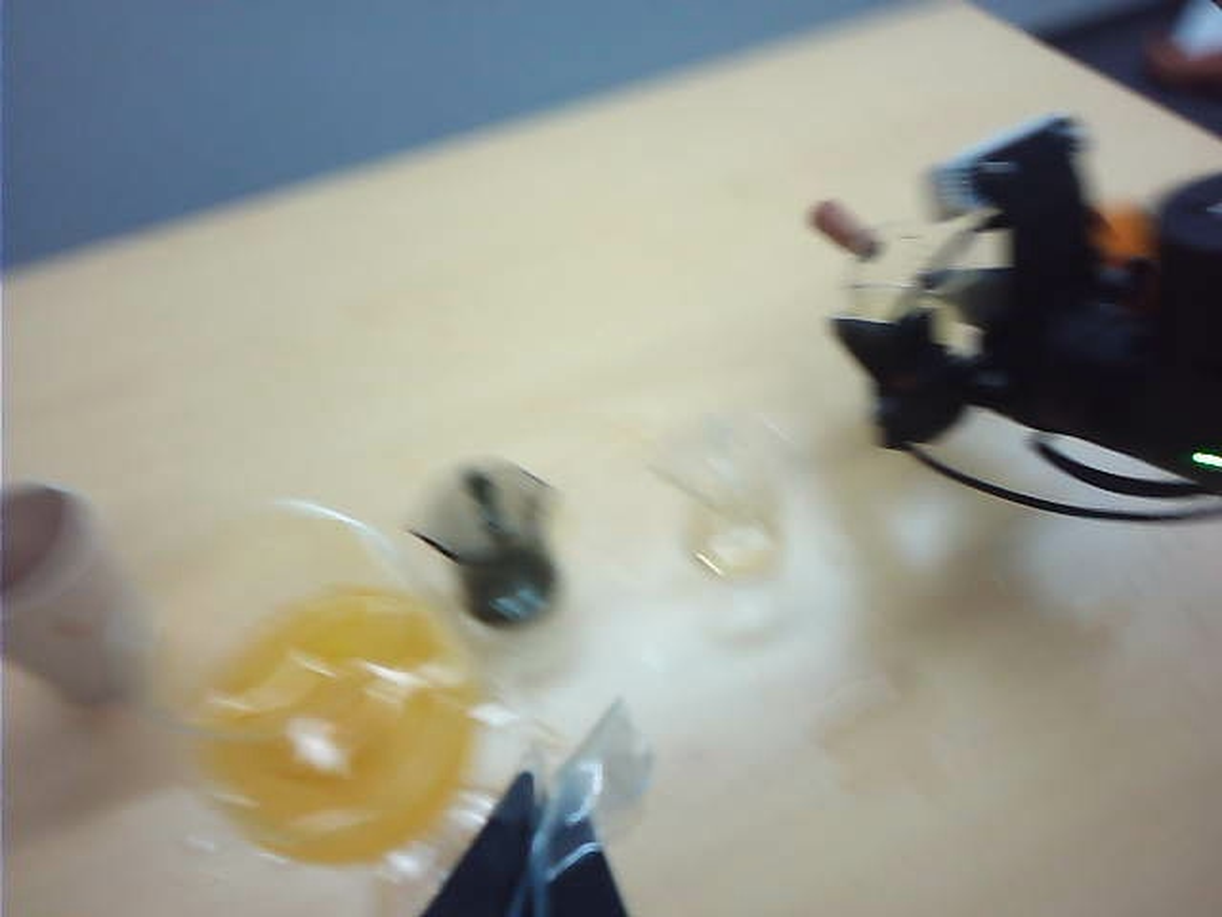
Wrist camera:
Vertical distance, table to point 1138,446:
113mm.
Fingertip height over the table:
282mm.
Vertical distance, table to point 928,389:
97mm.
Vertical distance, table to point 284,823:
160mm.
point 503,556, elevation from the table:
55mm.
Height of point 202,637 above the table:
0mm.
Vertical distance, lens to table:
377mm.
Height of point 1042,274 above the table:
146mm.
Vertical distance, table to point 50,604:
83mm.
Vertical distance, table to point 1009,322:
125mm.
